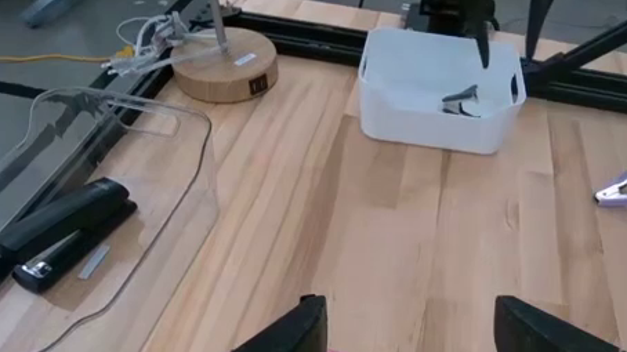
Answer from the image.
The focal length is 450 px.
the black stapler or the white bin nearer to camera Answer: the black stapler
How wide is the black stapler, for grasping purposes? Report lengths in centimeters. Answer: about 5.6 centimeters
